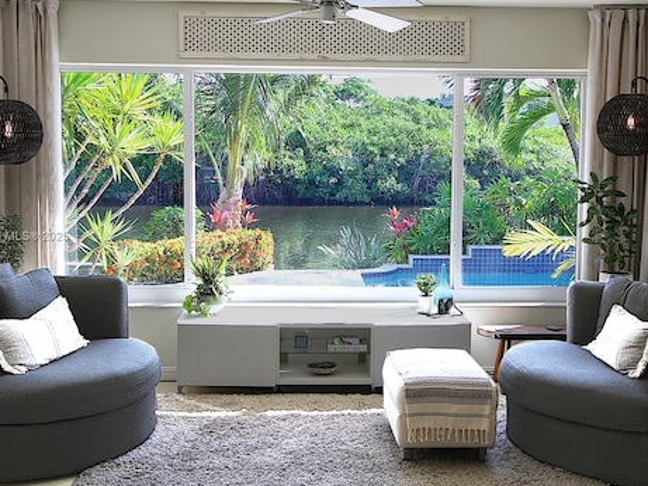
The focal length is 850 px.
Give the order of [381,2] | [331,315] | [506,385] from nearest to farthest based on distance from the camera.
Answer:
[381,2], [506,385], [331,315]

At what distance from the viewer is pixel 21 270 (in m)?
5.49

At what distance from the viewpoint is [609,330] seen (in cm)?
436

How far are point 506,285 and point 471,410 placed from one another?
2051mm

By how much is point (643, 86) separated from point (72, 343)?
3887mm

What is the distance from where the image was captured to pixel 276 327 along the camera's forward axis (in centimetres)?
522

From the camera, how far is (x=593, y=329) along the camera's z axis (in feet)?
15.6

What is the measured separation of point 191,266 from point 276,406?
1.27 metres

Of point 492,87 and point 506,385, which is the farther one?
point 492,87

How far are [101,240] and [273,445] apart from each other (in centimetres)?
221

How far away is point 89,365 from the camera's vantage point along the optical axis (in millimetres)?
4173

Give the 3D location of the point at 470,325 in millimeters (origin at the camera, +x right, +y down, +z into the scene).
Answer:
(896, 504, 5219)

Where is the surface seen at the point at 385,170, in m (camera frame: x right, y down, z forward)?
(0.43, -0.50, 5.91)

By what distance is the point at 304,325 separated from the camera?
5.27 metres

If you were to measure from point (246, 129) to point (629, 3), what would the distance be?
2.63m

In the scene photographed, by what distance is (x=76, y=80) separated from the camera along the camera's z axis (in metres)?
5.71

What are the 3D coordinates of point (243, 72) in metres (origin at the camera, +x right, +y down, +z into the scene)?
(-0.54, -1.15, 5.74)

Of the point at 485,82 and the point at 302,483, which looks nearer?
the point at 302,483

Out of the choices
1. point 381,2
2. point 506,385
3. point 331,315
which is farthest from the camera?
point 331,315

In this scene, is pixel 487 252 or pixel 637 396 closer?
pixel 637 396

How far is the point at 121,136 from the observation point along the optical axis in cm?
578

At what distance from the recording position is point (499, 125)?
586cm

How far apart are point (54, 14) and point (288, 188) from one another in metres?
1.88
